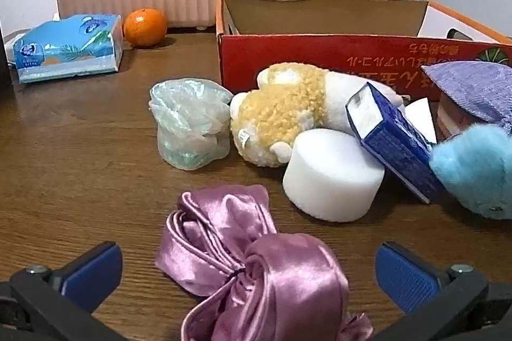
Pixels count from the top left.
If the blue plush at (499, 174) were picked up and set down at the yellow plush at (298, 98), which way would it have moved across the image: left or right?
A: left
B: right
A: left

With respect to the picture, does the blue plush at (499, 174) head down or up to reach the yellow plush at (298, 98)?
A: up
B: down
A: up

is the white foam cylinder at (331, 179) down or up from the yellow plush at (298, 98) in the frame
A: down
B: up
A: down

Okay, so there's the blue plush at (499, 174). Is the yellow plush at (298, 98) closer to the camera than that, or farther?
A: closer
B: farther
B: farther

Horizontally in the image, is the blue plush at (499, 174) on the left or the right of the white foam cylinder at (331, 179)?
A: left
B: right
B: right

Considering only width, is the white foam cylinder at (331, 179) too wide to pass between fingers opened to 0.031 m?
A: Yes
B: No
A: Yes

